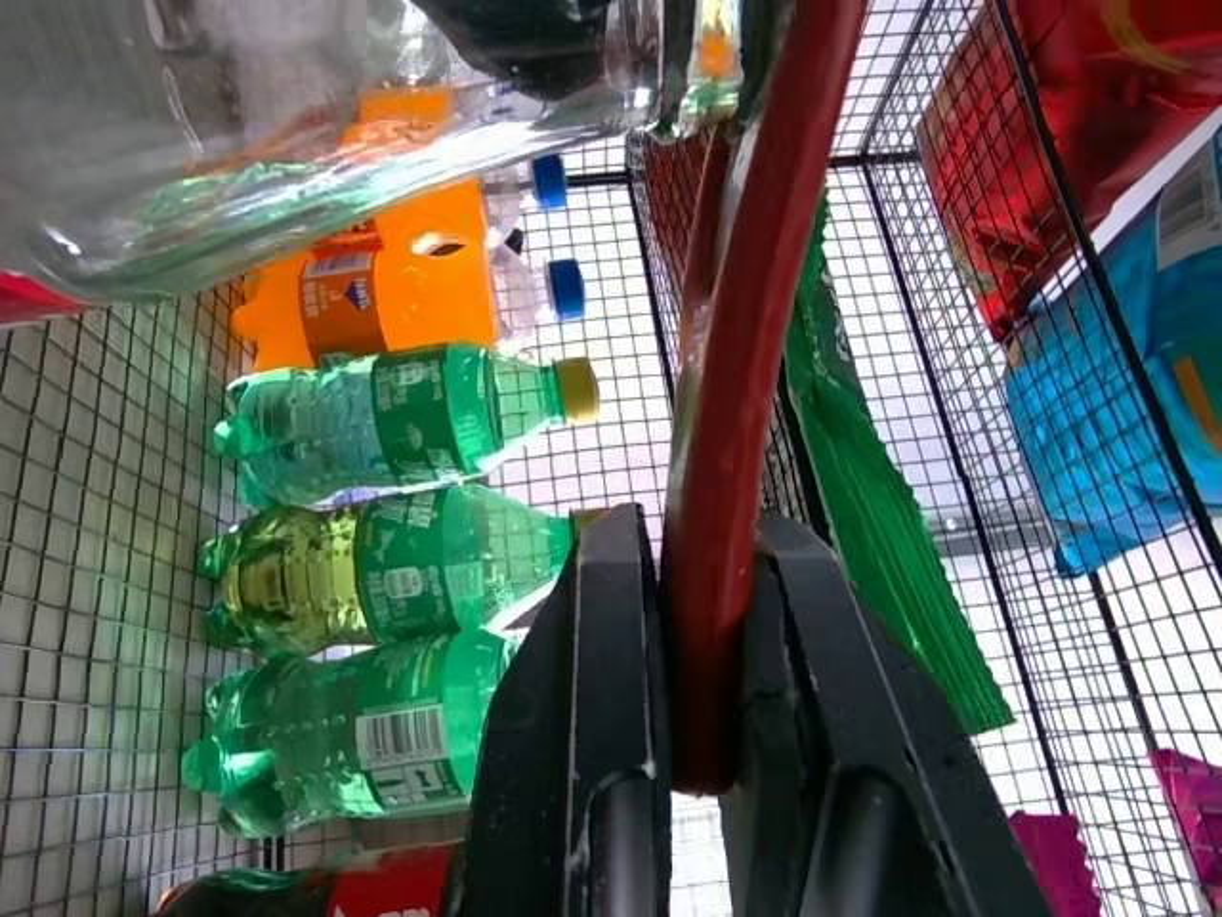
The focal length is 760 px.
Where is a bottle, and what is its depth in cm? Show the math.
Location: (434, 415)
Endpoints: (217, 449), (597, 392)
Span in pixels = sqrt((597 - 217)**2 + (449 - 392)**2) = 384 px
Physical span ~ 16.2 cm
Depth = focal length * physical span / span in pixels = 760 * 16.2 / 384 = 32.1 cm
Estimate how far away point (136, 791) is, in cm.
23.3
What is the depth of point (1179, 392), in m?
0.231
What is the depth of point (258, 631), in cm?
28.4
